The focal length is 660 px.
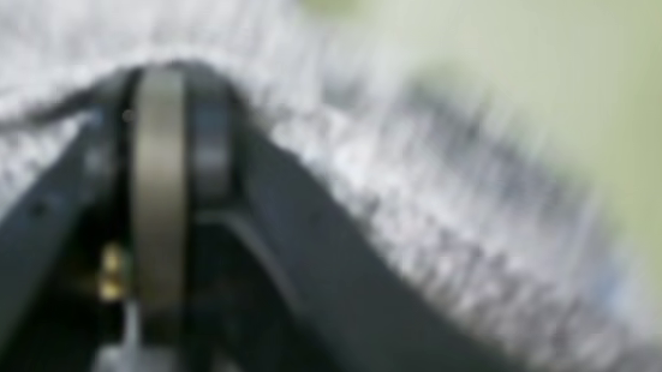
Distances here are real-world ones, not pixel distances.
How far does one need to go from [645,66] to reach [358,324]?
0.475ft

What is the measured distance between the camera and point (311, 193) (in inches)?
3.50

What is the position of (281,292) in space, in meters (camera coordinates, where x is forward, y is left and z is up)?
(0.074, 0.006, -0.012)

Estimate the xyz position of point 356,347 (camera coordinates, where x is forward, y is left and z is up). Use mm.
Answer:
(64, -2, -15)

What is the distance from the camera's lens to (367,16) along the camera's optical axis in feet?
0.60

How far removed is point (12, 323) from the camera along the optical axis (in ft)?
0.20

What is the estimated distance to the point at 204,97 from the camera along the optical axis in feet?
0.32

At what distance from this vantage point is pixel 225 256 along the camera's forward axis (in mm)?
88

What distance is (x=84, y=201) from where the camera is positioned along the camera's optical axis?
0.08 meters

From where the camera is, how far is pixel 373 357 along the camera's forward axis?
2.49 inches

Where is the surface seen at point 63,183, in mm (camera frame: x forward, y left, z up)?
(84, 36, 0)

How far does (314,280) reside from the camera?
2.84 inches

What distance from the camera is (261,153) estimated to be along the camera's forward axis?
9.5cm
